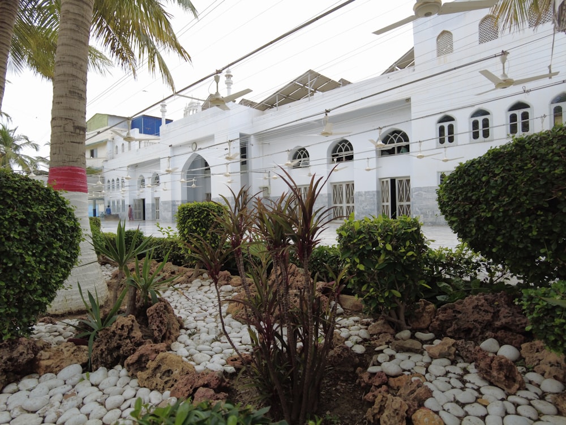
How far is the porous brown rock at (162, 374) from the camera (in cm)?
230.1
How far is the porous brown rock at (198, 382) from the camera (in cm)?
205.3
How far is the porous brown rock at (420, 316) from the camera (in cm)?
297.3
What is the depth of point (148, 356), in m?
2.422
